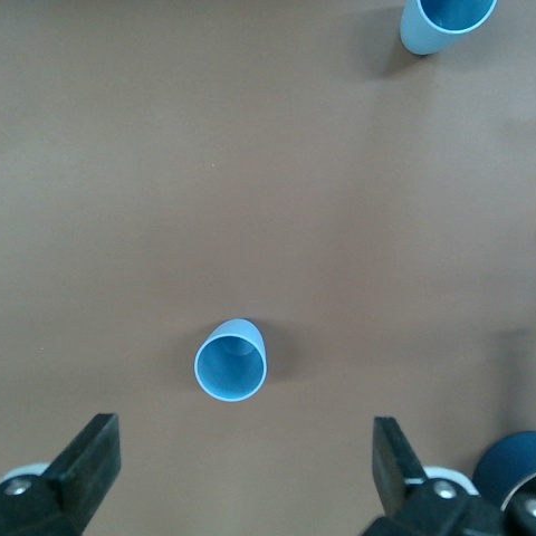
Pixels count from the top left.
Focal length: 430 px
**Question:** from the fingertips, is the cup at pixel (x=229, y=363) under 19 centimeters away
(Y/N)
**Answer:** N

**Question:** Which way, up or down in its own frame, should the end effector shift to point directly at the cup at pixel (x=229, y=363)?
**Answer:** down

